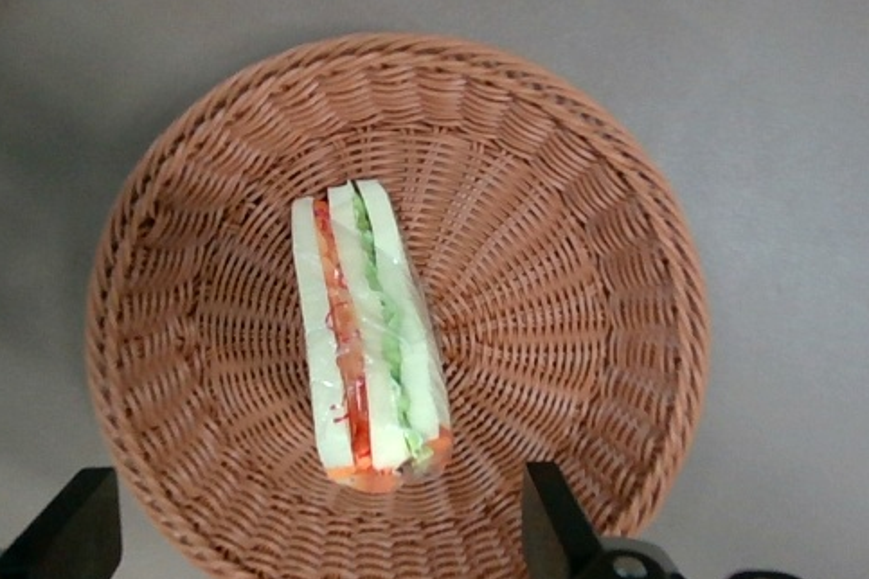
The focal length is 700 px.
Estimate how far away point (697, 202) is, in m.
0.367
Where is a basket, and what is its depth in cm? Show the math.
Pixel: (592, 265)
Edges: (150, 513), (639, 152)
Span in the image = sqrt((639 - 150)**2 + (513 - 152)**2) = 608 px
Real span ~ 28.8 cm
Depth = focal length * real span / span in the image = 700 * 28.8 / 608 = 33.2 cm
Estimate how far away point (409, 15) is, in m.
0.356
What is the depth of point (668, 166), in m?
0.365
